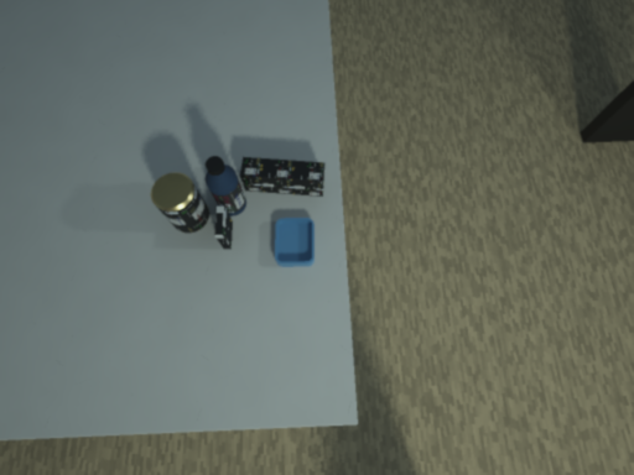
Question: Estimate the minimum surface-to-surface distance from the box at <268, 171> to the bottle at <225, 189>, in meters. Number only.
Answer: 0.008

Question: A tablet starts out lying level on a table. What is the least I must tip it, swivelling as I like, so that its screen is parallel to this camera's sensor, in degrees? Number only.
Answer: 21

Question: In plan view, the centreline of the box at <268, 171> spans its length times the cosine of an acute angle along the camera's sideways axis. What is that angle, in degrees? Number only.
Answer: 5

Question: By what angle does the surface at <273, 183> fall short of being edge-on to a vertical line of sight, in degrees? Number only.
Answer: 1

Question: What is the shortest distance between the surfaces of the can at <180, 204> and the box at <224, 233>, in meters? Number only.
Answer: 0.032

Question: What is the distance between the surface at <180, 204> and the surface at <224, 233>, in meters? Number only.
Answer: 0.089

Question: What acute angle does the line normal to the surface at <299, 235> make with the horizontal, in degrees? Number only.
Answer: 90

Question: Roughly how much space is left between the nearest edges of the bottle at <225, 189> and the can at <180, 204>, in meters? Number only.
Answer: 0.020

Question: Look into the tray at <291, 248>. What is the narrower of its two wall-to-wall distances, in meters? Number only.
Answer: 0.064

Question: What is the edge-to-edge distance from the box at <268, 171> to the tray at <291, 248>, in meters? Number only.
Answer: 0.056

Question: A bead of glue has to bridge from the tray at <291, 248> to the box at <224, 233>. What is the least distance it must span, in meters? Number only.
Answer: 0.084

